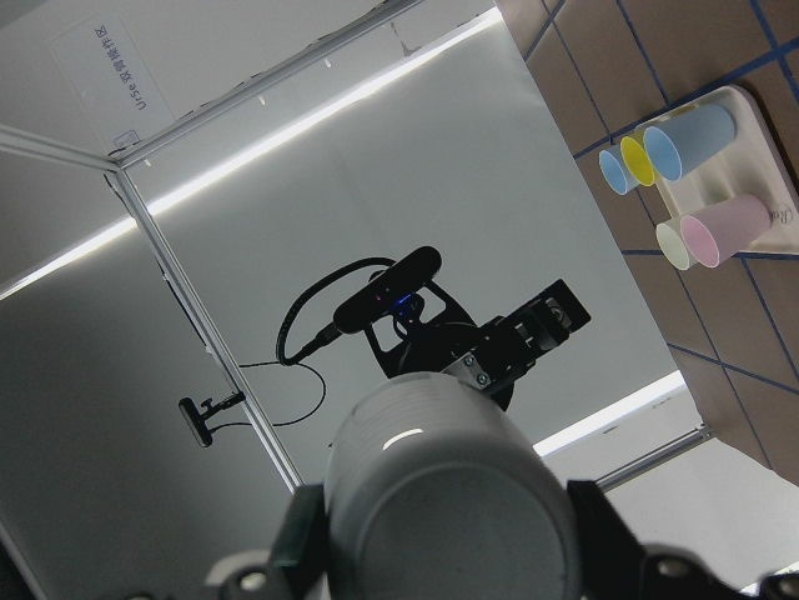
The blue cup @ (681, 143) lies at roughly 0.700 m from the camera.
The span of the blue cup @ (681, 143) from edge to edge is 0.064 m.
